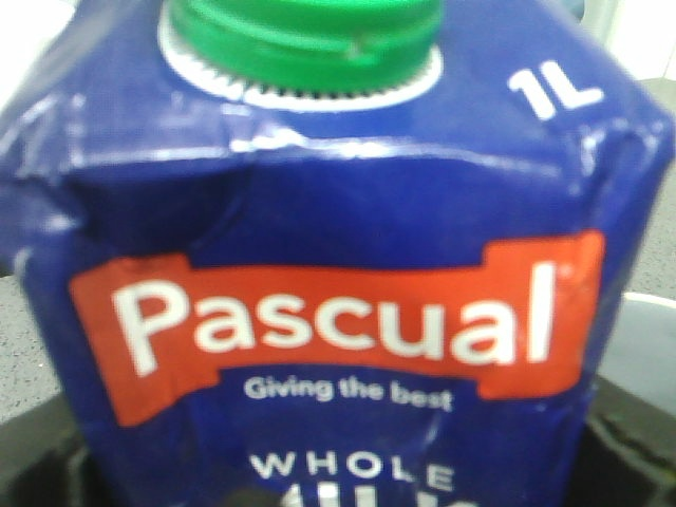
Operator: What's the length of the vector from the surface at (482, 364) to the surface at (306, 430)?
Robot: 23 millimetres
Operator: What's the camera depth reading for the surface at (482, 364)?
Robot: 60 millimetres
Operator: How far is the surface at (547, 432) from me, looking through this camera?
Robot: 65 millimetres
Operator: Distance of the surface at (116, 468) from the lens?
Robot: 68 millimetres
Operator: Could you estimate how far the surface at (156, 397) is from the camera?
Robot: 61 millimetres
